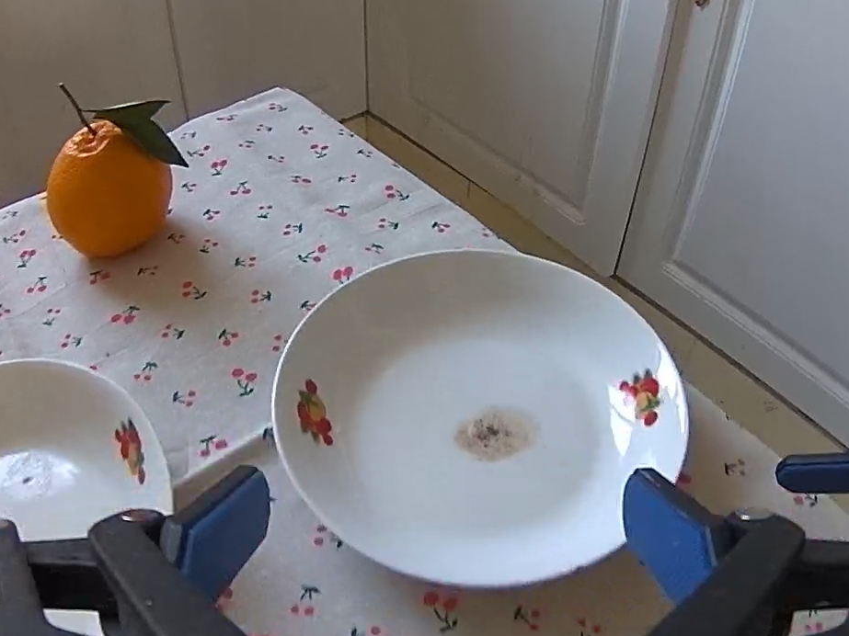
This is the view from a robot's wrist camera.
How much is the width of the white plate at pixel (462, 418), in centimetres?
17.7cm

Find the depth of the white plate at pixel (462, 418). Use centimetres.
31.5cm

